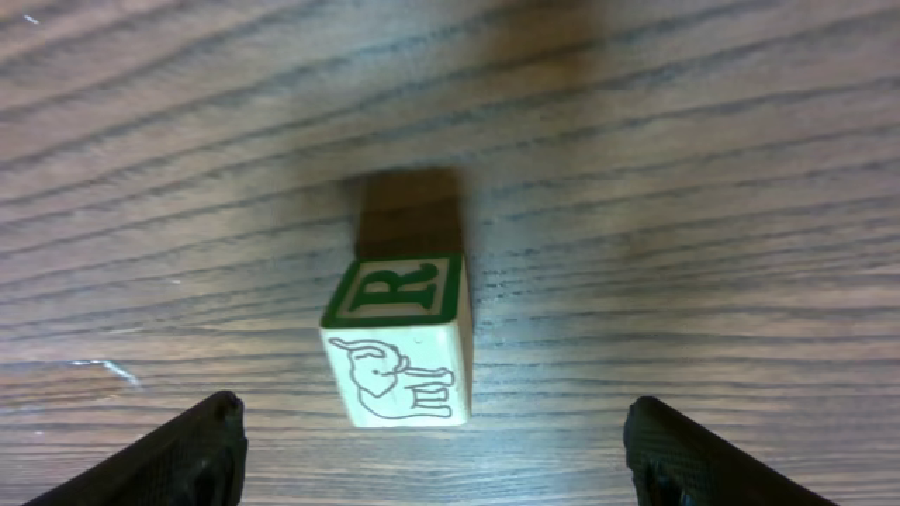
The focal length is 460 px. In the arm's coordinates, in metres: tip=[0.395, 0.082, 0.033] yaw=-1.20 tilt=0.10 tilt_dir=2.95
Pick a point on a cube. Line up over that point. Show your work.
Cube: at (395, 329)
Going straight down, the gripper lands at: (446, 396)
Error right in the image ≈ -0.010 m
Error up in the image ≈ 0.018 m
Image right, in the arm's axes = (cos(yaw), sin(yaw)) = (cos(-1.20), sin(-1.20)) = (0.362, -0.932)
Image up, in the arm's axes = (-sin(yaw), cos(yaw)) = (0.932, 0.362)
Move = error right × image right + error up × image up = -0.010 × (0.362, -0.932) + 0.018 × (0.932, 0.362) = (0.013, 0.016) m
Goal = tip + move = (0.395, 0.082) + (0.013, 0.016) = (0.408, 0.098) m
Distance to move = √(0.013² + 0.016²) = 0.021 m
Lined up before the move (within 0.02 m)? 0.021 ≥ 0.02, so no
